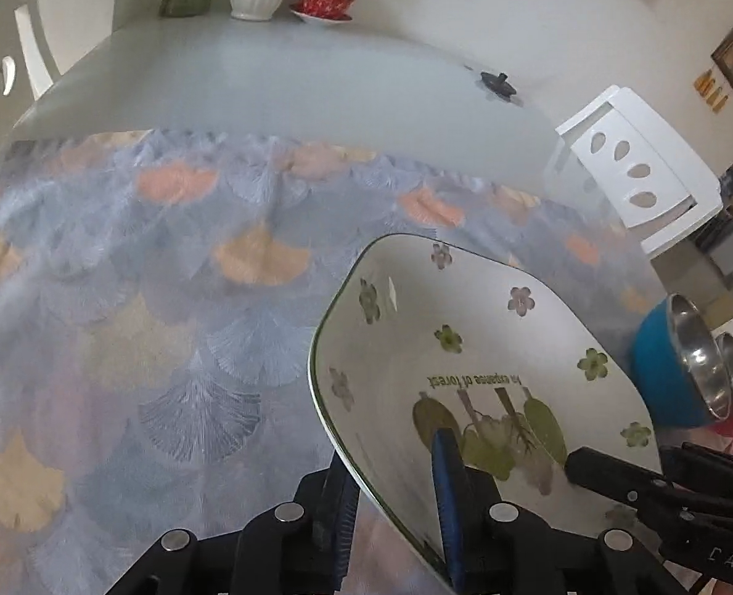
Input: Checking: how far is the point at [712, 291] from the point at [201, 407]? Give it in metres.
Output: 4.784
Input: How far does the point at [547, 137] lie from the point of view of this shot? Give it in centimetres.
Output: 55.4
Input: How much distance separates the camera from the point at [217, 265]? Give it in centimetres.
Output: 19.8
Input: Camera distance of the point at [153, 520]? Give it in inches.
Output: 4.5
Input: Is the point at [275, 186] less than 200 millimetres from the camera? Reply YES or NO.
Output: NO
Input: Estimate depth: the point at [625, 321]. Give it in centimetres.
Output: 30.8
